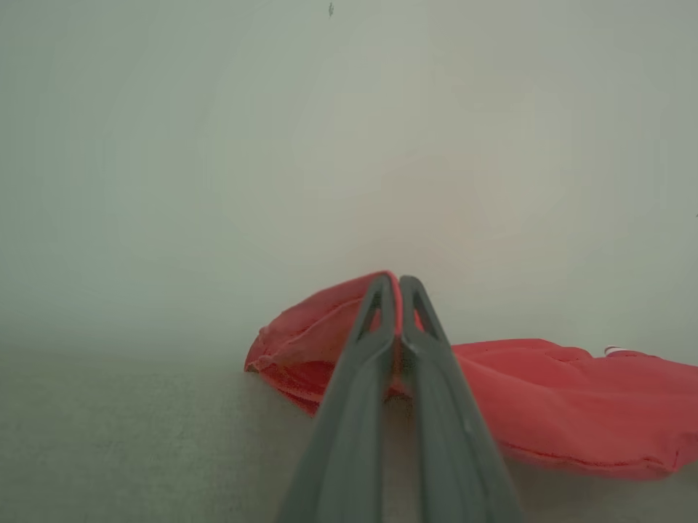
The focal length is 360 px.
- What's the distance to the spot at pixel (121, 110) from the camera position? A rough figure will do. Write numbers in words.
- Twenty-nine centimetres
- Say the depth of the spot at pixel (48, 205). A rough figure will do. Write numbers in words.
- Thirty centimetres
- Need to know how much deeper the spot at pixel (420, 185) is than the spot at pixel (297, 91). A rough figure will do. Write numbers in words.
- Five centimetres
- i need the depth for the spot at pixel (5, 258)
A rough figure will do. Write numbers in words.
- Thirty-one centimetres
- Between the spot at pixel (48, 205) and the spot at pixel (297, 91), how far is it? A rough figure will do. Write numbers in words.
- Twenty-three centimetres
